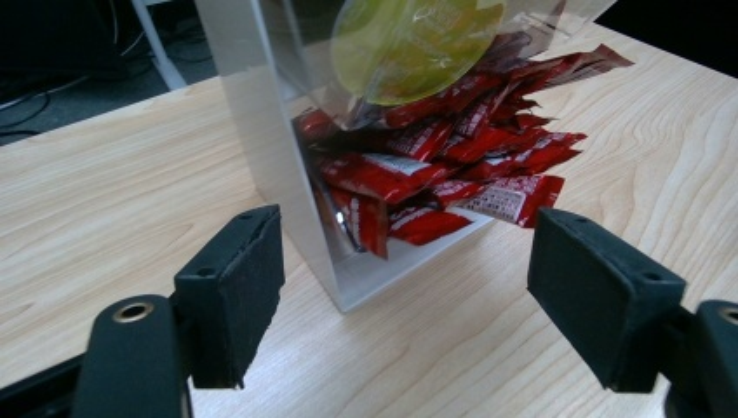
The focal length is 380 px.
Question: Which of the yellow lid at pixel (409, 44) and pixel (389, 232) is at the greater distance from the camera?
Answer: pixel (389, 232)

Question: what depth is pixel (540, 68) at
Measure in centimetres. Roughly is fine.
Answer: 15

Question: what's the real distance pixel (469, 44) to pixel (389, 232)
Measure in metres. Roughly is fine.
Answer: 0.07

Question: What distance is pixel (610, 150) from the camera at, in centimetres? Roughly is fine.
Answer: 32

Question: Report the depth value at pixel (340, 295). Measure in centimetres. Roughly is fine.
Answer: 21

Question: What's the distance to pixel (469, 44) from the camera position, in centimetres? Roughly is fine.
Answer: 12

